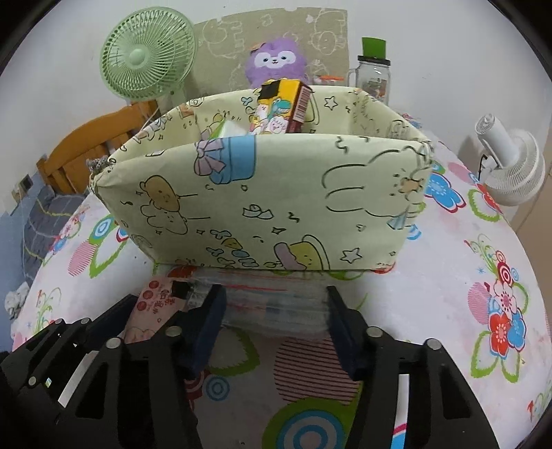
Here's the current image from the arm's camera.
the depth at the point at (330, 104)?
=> Roughly 17.8 centimetres from the viewpoint.
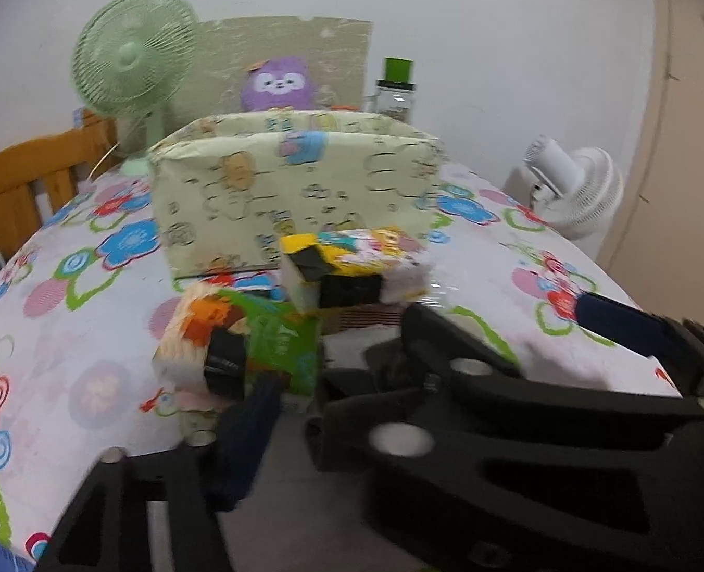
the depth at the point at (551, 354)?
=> Roughly 17.8 centimetres from the viewpoint.
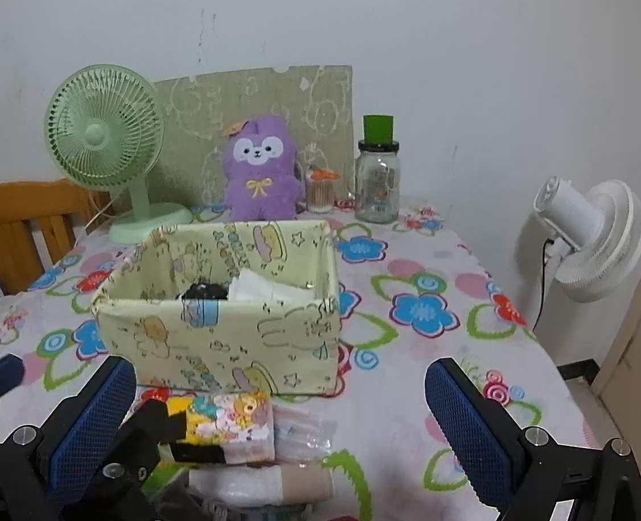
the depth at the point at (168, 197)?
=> Roughly 71.7 centimetres from the viewpoint.
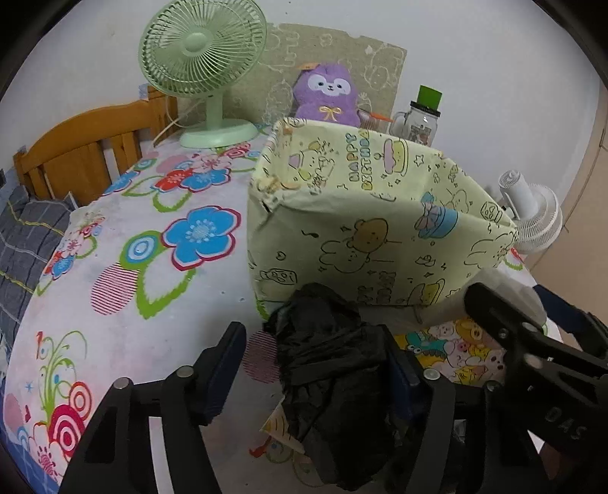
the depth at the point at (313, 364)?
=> Roughly 9.2 centimetres from the viewpoint.
